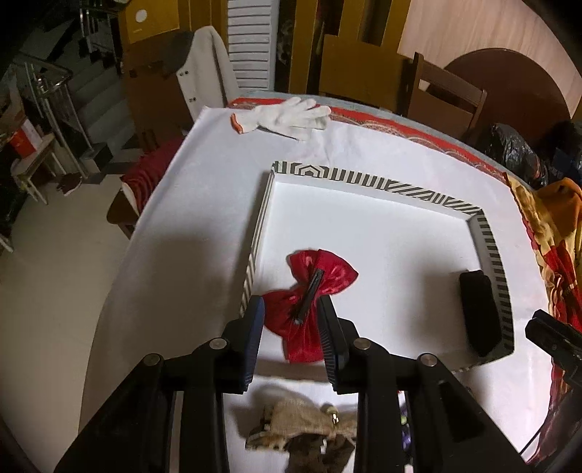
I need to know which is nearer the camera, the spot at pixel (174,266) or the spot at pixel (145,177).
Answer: The spot at pixel (174,266).
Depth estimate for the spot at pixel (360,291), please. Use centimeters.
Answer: 21.9cm.
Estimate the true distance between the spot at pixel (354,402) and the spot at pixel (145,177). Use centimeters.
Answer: 92.5cm.
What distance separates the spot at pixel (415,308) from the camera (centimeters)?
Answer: 21.3cm.
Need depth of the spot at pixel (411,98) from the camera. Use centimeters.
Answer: 62.9cm.
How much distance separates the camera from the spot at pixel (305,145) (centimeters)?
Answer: 33.4cm.
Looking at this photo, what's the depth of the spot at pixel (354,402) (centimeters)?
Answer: 16.4cm.
